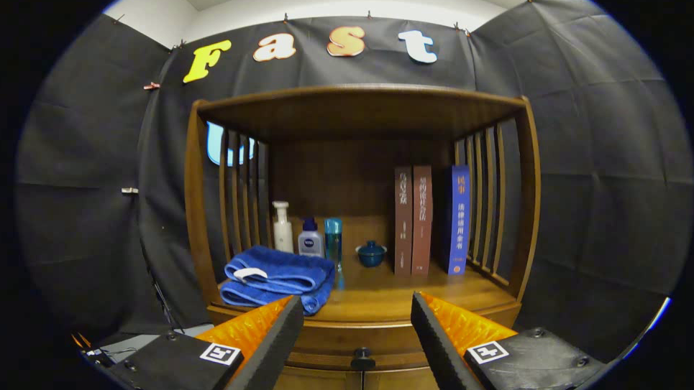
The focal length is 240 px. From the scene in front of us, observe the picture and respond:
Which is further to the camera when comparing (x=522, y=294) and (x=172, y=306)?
(x=172, y=306)

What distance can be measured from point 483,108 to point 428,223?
283mm

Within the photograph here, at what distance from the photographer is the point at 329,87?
0.946ft

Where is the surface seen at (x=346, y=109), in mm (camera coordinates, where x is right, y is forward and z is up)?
(-2, 369, 163)

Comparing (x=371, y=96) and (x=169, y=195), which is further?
(x=169, y=195)

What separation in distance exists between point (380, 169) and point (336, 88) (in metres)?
0.370

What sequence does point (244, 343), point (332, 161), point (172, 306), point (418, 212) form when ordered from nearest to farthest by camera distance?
point (244, 343), point (418, 212), point (332, 161), point (172, 306)

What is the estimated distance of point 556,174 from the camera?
0.609m

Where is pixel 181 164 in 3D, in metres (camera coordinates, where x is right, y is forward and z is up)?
(-0.832, 0.962, 0.179)

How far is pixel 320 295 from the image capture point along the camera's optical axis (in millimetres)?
350

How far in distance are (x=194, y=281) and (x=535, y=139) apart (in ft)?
4.864

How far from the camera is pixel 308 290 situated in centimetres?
33.4

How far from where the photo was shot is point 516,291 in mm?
285

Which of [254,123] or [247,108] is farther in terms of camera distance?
[254,123]

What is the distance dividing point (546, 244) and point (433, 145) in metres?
0.632

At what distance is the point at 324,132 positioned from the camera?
0.544 meters

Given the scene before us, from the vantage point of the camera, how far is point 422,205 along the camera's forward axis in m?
0.469

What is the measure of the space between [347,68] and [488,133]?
35.36 inches

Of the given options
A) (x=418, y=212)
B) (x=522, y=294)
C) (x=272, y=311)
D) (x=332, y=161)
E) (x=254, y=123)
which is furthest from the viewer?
(x=332, y=161)

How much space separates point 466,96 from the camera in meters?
0.280

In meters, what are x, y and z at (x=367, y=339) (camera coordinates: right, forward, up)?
(0.026, 0.279, -0.239)

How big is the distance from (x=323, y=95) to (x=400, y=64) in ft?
3.305

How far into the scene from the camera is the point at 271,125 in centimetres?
44.6
